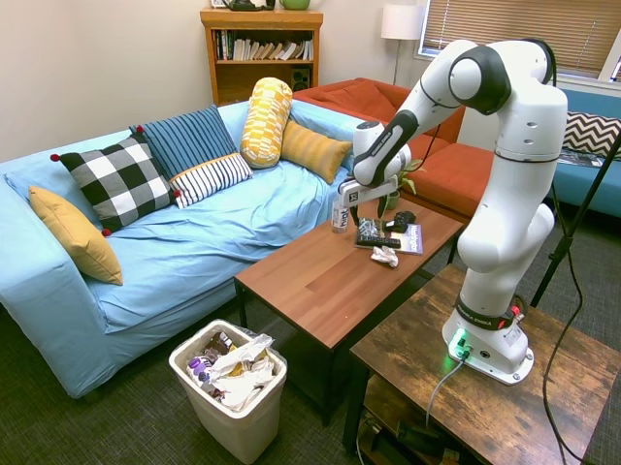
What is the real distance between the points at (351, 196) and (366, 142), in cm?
18.3
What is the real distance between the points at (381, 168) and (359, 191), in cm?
22.8
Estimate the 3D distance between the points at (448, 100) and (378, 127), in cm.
27.6
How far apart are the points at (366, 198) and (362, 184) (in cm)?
19.1
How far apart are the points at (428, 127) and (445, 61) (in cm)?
15.3
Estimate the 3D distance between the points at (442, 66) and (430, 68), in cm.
3.5
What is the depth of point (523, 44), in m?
0.699
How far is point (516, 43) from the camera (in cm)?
69.5
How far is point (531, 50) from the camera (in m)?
0.697
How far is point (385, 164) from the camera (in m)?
0.974
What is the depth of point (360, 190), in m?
1.207
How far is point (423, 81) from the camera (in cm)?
83.5
